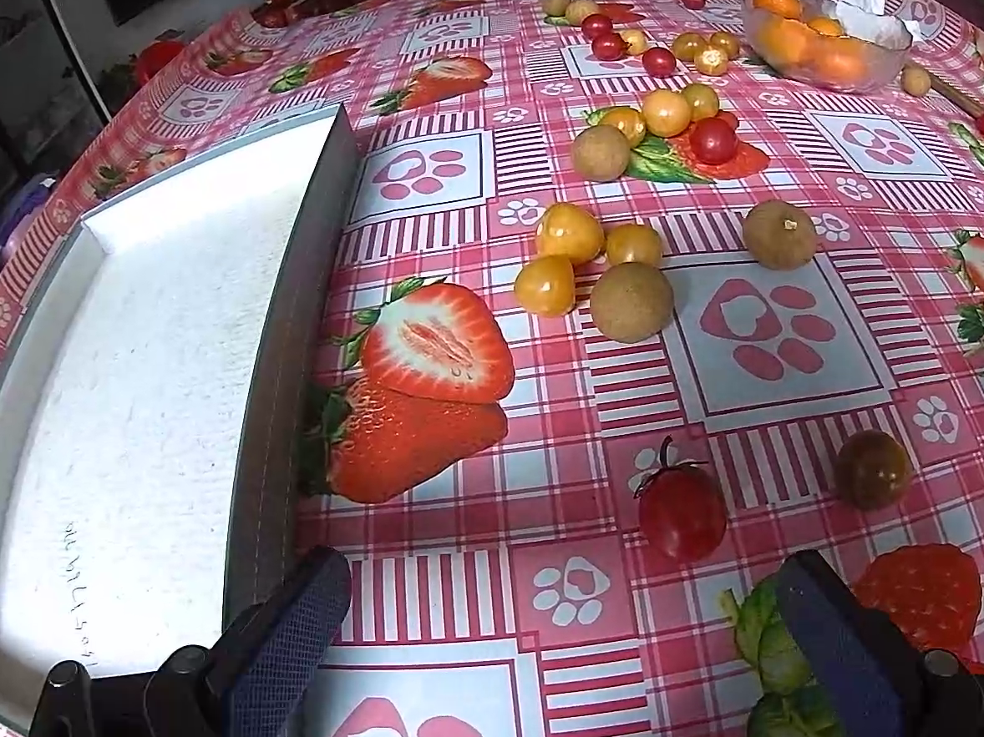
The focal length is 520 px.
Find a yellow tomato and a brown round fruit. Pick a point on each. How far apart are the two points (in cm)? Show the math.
Yellow tomato: at (567, 229), depth ≈ 16.8 cm
Brown round fruit: at (632, 297), depth ≈ 14.9 cm
Offset across the image ≈ 3.3 cm
Depth offset = 16.8 - 14.9 = 1.9 cm
Total distance = √(offset across the image² + depth offset²) = √(3.3² + 1.9²) = 3.8 cm
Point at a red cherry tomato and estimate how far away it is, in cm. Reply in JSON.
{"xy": [661, 60], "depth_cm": 25.6}
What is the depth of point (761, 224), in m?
0.164
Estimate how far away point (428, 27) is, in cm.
36.9
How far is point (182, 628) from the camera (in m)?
0.117
